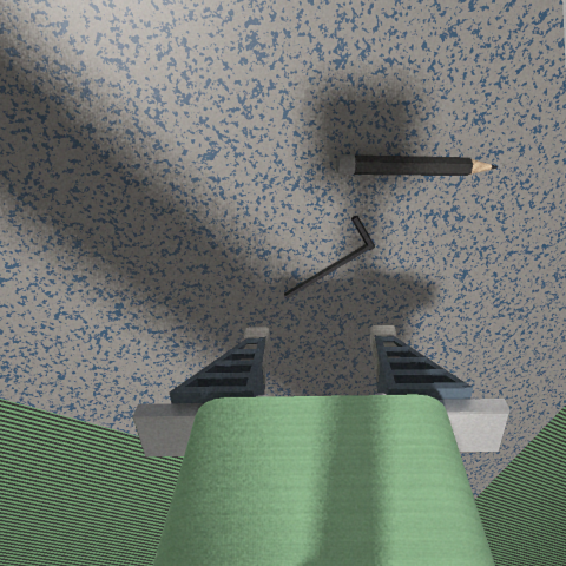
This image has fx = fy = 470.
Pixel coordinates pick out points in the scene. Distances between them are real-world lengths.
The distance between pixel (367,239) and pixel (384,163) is 46 millimeters.
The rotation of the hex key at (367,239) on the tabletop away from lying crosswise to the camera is 32 degrees.
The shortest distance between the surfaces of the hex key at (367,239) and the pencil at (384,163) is 24 millimeters.
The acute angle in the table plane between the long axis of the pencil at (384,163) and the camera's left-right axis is 1 degree.
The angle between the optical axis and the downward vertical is 29 degrees.
